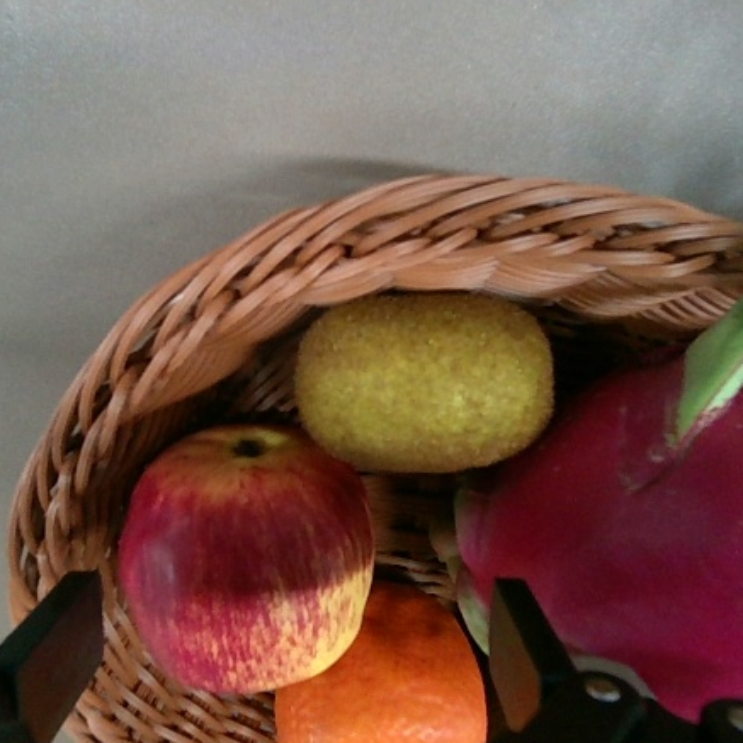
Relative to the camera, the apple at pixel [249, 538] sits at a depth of 6 inches.
